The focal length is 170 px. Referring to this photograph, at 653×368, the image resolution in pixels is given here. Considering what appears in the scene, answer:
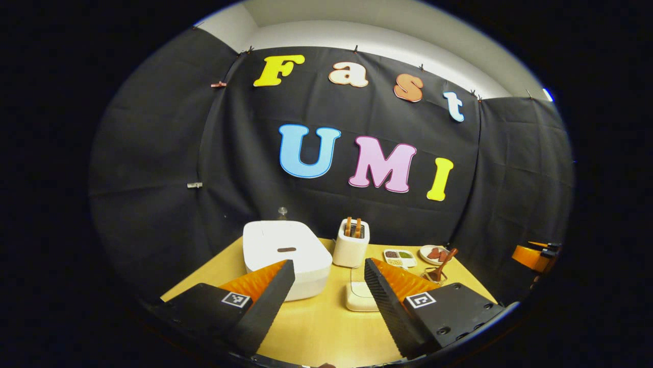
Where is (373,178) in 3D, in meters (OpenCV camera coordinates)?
(0.239, -0.052, 0.839)

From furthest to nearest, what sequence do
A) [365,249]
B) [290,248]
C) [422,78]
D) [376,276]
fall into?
[422,78], [365,249], [290,248], [376,276]

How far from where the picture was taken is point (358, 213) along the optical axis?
0.87 m

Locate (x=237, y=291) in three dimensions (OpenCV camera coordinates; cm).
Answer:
(-5.9, 7.7, 7.3)

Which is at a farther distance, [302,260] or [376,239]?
[376,239]

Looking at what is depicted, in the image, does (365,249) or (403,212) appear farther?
(403,212)

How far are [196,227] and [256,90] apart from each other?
3.343 ft

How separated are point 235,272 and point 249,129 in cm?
79.8

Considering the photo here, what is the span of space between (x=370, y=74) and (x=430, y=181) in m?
0.80

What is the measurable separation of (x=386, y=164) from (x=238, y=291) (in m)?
0.86

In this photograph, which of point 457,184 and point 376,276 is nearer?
point 376,276

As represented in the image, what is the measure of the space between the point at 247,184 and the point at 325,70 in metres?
0.88

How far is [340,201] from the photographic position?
864 millimetres

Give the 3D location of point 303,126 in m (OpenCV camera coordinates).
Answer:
(-0.130, -0.368, 0.810)

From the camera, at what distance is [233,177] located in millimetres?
834

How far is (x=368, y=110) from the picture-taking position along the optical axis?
2.550ft

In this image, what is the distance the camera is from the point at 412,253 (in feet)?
2.35

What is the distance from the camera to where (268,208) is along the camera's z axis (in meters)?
0.85

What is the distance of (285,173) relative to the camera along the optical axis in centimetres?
85.2

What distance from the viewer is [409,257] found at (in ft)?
2.15

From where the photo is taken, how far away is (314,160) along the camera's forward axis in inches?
33.06

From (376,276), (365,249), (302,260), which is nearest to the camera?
(376,276)

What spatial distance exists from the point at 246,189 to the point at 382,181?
751 mm
